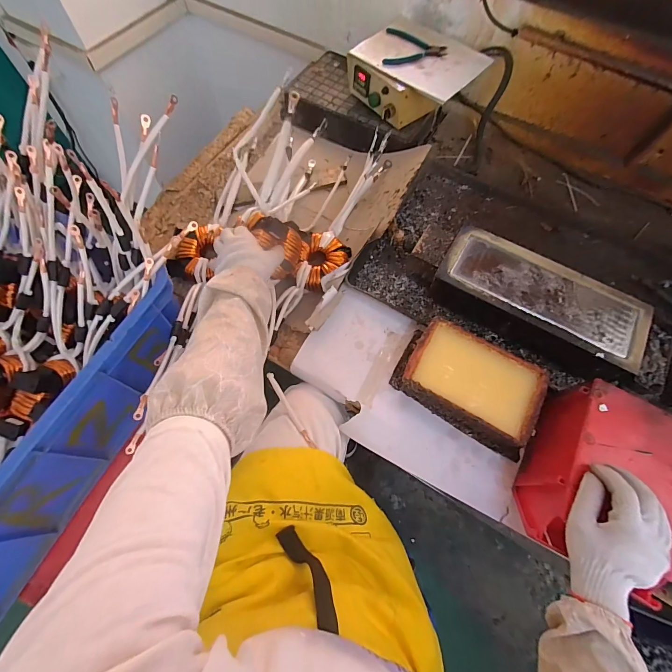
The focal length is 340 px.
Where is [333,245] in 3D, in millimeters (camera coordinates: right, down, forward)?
(-4, -179, 669)

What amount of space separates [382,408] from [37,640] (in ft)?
1.558

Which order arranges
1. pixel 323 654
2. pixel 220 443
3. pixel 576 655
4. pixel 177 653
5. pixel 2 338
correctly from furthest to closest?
pixel 2 338 > pixel 576 655 > pixel 220 443 > pixel 323 654 > pixel 177 653

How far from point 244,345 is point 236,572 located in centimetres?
29.5

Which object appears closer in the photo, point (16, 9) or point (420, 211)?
point (420, 211)

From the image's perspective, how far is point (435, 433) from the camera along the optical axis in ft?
1.823

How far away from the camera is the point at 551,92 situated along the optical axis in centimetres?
79.0

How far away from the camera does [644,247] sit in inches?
28.71

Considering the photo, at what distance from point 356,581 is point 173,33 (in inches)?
62.87

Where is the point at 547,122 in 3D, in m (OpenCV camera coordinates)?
(0.527, -0.531, 0.842)

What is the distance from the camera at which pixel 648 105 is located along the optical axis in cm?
71.4

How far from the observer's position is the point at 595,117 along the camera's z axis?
78.2 cm

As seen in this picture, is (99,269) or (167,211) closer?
(99,269)

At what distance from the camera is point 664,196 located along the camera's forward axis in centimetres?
81.1

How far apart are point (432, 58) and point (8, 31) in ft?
4.151

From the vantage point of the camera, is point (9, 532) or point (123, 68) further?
point (123, 68)

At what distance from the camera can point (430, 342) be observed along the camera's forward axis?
0.553 metres

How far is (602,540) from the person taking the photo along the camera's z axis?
36.4 centimetres

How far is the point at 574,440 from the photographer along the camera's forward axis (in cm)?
45.8

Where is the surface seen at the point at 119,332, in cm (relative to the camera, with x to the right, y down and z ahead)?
(-31.3, -0.6, 48.9)

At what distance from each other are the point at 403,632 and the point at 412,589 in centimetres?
5.4

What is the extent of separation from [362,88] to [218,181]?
0.406 metres

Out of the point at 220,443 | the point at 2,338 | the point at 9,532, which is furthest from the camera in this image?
the point at 2,338
